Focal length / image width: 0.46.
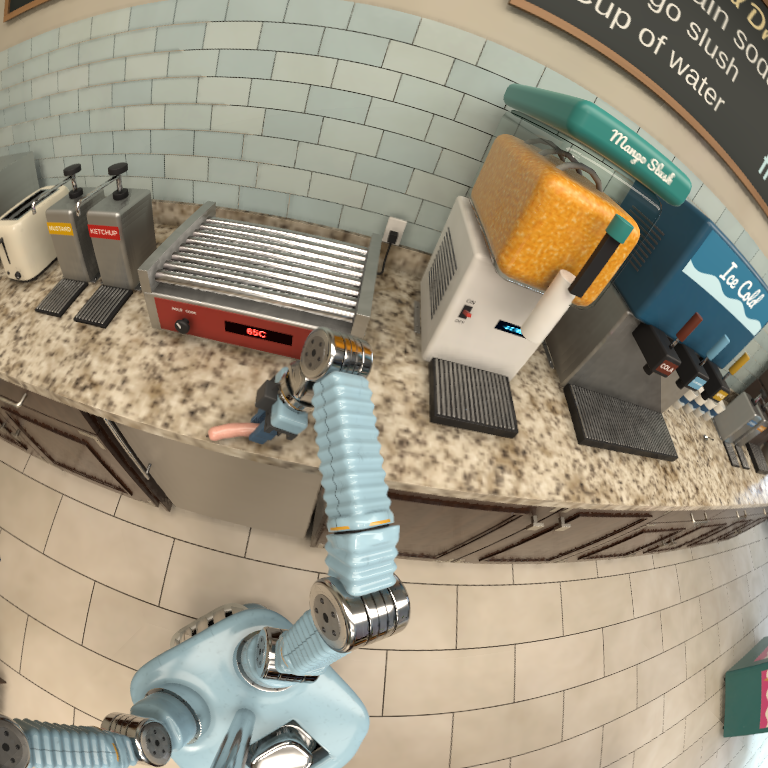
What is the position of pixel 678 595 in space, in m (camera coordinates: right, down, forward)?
(2.009, 1.443, 1.493)

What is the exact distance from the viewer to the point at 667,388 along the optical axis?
0.862 metres

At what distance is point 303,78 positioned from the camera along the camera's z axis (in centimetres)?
59.6

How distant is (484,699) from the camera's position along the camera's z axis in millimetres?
1022

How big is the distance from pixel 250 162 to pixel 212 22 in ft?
1.389

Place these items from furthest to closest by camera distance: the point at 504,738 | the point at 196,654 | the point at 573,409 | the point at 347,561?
1. the point at 504,738
2. the point at 573,409
3. the point at 196,654
4. the point at 347,561

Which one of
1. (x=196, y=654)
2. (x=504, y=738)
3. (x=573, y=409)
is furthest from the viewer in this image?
(x=504, y=738)

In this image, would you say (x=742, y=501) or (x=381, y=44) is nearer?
(x=381, y=44)

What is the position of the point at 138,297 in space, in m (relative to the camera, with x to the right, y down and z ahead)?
(-0.591, -0.208, 0.690)

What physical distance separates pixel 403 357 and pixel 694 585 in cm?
281.8

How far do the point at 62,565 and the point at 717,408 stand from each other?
2.843 metres

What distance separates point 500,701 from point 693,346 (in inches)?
60.56

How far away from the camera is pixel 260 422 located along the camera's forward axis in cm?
58.0

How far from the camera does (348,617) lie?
31.3cm

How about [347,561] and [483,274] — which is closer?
[347,561]

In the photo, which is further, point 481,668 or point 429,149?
point 481,668

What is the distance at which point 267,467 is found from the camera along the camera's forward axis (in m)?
0.756

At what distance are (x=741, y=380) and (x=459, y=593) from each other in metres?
1.892

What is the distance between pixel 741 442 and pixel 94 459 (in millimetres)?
2655

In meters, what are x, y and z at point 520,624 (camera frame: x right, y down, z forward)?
(0.626, 1.103, 1.273)

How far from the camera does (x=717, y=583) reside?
1601mm

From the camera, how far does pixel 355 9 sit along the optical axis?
0.457 meters

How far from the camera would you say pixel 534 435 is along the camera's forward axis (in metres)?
0.763
